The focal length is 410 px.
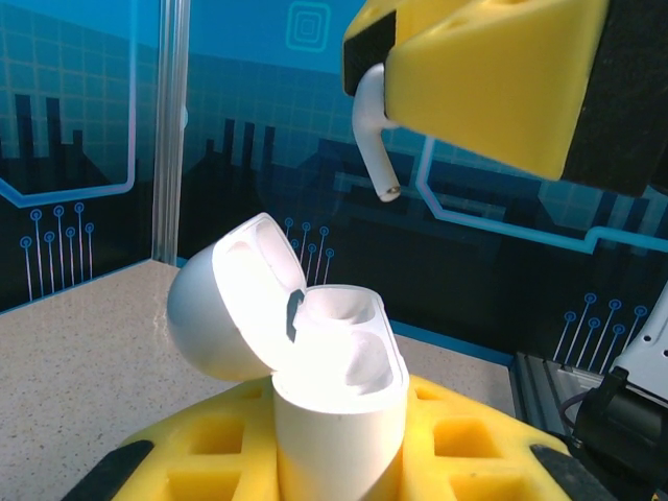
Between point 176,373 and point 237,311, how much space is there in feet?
1.664

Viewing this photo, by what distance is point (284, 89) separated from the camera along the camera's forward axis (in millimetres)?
727

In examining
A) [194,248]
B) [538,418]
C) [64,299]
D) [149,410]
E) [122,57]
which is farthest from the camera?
[194,248]

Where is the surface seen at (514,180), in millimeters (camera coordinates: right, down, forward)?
(289, -112, 648)

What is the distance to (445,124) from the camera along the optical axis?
85mm

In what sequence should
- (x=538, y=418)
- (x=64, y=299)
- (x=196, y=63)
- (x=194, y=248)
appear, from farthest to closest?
1. (x=194, y=248)
2. (x=196, y=63)
3. (x=64, y=299)
4. (x=538, y=418)

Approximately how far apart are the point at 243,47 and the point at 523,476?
80.6 cm

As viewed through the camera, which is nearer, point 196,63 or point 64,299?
point 64,299

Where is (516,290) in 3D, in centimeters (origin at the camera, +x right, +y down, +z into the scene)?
(30.9, 6.9, 68.7)

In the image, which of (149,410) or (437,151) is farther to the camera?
(437,151)

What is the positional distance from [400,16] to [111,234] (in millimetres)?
778

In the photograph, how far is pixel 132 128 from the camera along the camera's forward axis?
2.413 feet

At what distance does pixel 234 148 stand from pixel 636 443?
0.725m

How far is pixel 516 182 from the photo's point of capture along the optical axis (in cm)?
64.8

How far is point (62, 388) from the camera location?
0.448m

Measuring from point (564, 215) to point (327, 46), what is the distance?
0.478 m

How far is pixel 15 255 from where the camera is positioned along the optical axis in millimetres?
591

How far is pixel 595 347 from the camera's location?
0.668 m

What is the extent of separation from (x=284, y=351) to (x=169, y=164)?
2.741 ft

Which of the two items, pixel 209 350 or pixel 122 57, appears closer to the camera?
pixel 209 350

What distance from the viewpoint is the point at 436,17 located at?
0.104 meters

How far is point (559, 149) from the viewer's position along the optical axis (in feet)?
0.263

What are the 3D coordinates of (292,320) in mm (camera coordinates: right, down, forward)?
(-7, 13, 72)
